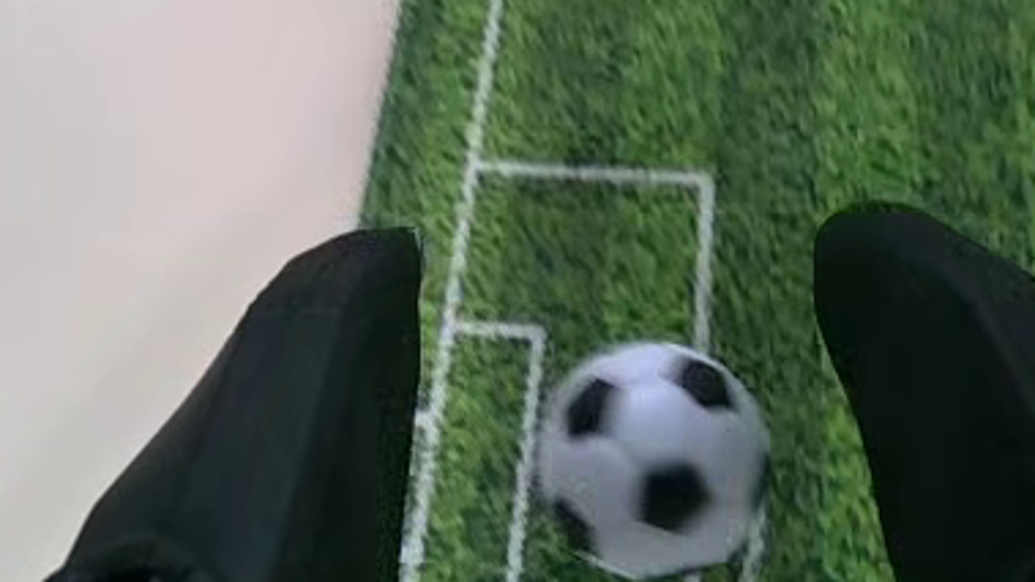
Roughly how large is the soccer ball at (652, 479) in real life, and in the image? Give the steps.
Physical size ≈ 2.2 cm
Endpoints: (652, 345), (652, 577)
Apparent size = 577 − 345 = 232 px
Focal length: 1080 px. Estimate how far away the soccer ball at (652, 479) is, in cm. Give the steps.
Depth = focal length × physical size / apparent size = 1080 × 2.2 / 232 = 10.2 cm
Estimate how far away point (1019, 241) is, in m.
0.131
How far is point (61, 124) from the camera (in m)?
0.146
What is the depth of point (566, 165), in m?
0.139
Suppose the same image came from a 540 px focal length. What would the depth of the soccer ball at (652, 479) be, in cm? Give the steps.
Depth = focal length × physical size / apparent size = 540 × 2.2 / 232 = 5.1 cm
